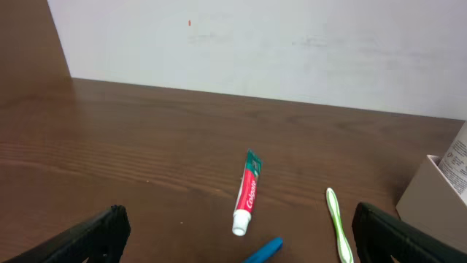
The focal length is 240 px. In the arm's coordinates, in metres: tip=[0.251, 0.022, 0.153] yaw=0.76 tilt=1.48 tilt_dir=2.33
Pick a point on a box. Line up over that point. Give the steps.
Box: at (432, 207)
Spot straight below the gripper: below the picture
Error right in the picture ≈ 0.220 m
Error up in the picture ≈ 0.110 m
Picture right, in the arm's axes = (cos(yaw), sin(yaw)) = (cos(0.76), sin(0.76)) = (0.725, 0.689)
Picture up, in the arm's axes = (-sin(yaw), cos(yaw)) = (-0.689, 0.725)
Move = error right × picture right + error up × picture up = 0.220 × (0.725, 0.689) + 0.110 × (-0.689, 0.725) = (0.084, 0.231) m
Goal = tip + move = (0.251, 0.022) + (0.084, 0.231) = (0.335, 0.253) m
Length of the move = √(0.084² + 0.231²) = 0.246 m
Already lined up (within 0.02 m)? 0.246 ≥ 0.02, so no
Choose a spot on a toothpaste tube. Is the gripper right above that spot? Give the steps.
Toothpaste tube: at (246, 193)
Spot straight below the gripper: below the picture
Error right in the picture ≈ 0.026 m
Error up in the picture ≈ 0.158 m
Picture right, in the arm's axes = (cos(yaw), sin(yaw)) = (cos(0.76), sin(0.76)) = (0.725, 0.689)
Picture up, in the arm's axes = (-sin(yaw), cos(yaw)) = (-0.689, 0.725)
Move = error right × picture right + error up × picture up = 0.026 × (0.725, 0.689) + 0.158 × (-0.689, 0.725) = (-0.090, 0.132) m
Goal = tip + move = (0.251, 0.022) + (-0.090, 0.132) = (0.161, 0.154) m
Length of the move = √((-0.090)² + 0.132²) = 0.160 m
Lined up (within 0.02 m)? 0.160 ≥ 0.02, so no
